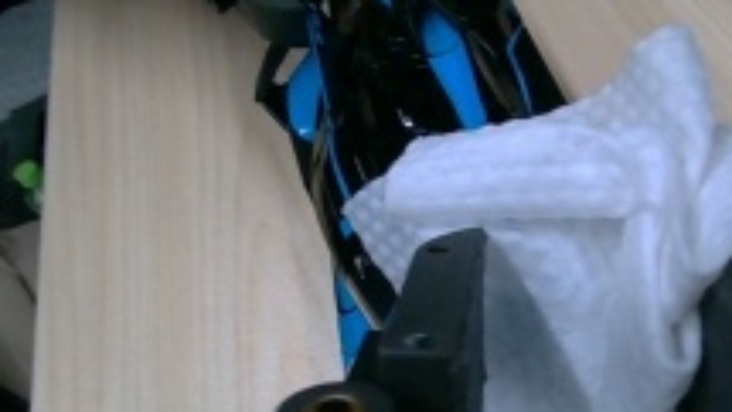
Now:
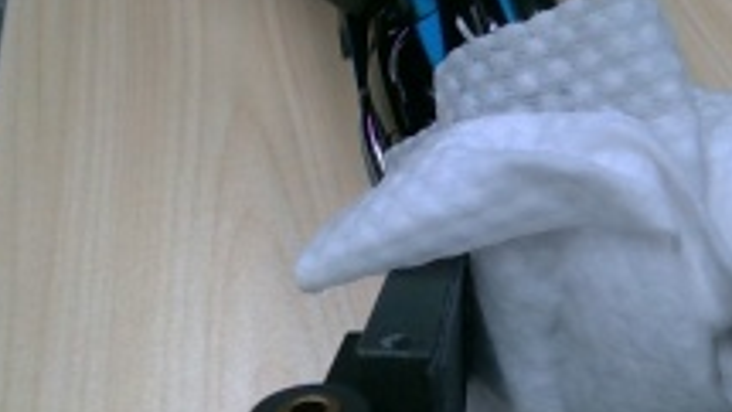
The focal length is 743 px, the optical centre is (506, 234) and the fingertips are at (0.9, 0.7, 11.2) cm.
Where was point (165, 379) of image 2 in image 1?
[204, 382]
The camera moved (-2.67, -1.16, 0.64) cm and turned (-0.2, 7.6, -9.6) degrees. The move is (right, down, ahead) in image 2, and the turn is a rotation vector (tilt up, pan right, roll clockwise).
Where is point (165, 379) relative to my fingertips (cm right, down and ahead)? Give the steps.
Match in image 1: (204, 382)
Lens distortion: small
Corrected for the turn = (204, 382) rotated by (0.2, -7.6, 9.6) degrees = (60, 325)
Shift in x = 60 − 165 = -105 px
Pixels from centre = 60 − 506 = -446 px
Depth = (focal length × move right − pixels from centre × move ahead) ÷ shift = (743 × (-2.67) − (-446) × 0.64) ÷ (-105) = (-1983.81 − (-285.44)) ÷ (-105) = -1698.37 ÷ (-105) = 16.2 cm
Right of the camera = (x − centre x) × depth ÷ focal length = (165 − 506) × 16.2 ÷ 743 = -7.4 cm
Down from the camera = (y − centre y) × depth ÷ focal length = (379 − 234) × 16.2 ÷ 743 = 3.2 cm
Offset = (right, down, depth) − fingertips = (-7.4, 3.2, 16.2) − (0.9, 0.7, 11.2) = (-8.3, 2.5, 5.0) cm
Between the fingers? no
